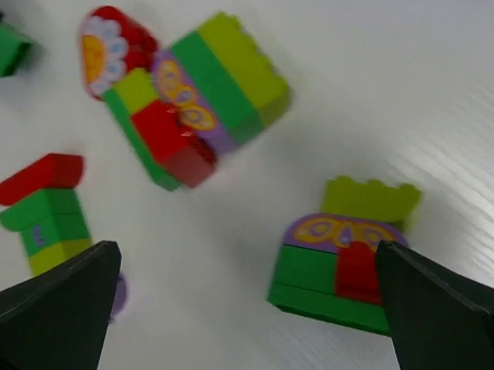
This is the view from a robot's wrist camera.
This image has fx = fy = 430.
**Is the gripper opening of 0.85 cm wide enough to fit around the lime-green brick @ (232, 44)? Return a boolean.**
false

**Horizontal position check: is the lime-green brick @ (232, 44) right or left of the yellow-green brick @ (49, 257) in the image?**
right

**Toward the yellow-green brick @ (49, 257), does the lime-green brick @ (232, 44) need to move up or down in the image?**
down

